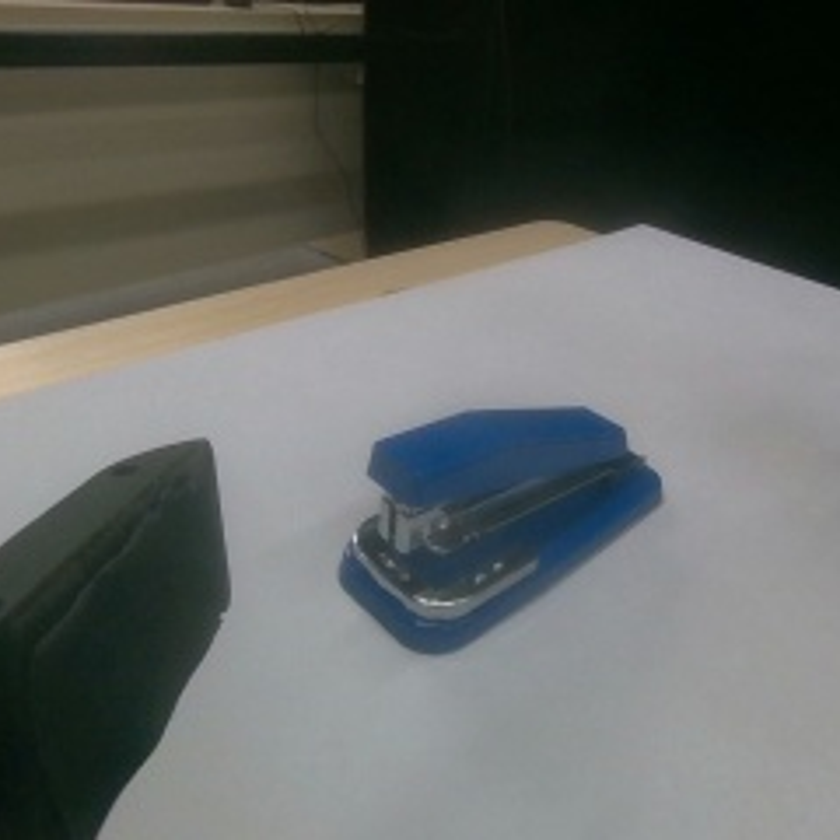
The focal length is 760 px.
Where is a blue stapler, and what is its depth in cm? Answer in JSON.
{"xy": [516, 484], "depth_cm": 26.2}
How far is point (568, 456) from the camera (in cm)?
27.9
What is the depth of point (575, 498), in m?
0.291
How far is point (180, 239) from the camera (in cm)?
157.8
